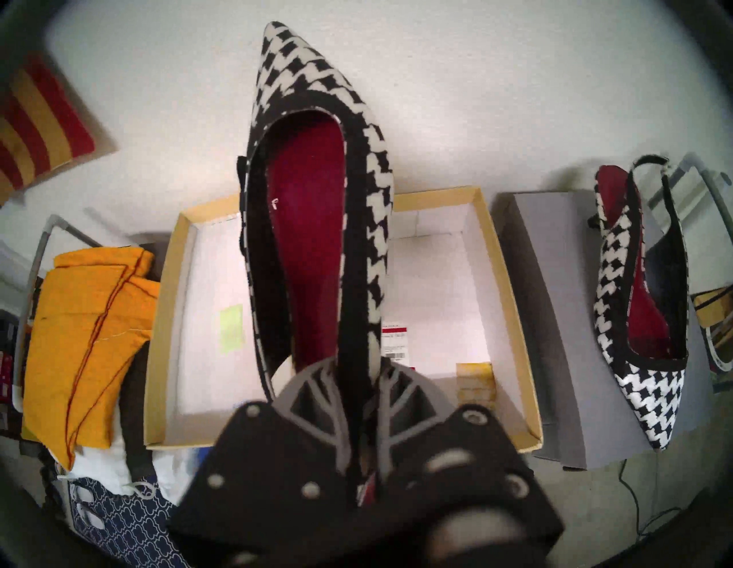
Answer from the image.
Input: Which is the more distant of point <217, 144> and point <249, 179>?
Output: point <217, 144>
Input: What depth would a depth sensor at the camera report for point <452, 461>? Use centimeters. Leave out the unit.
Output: 6.0
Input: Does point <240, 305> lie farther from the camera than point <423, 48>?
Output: yep
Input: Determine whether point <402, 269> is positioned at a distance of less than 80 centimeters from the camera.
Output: yep
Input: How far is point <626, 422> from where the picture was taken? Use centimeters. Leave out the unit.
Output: 18.2
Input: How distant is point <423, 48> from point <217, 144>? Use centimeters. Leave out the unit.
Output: 23.2
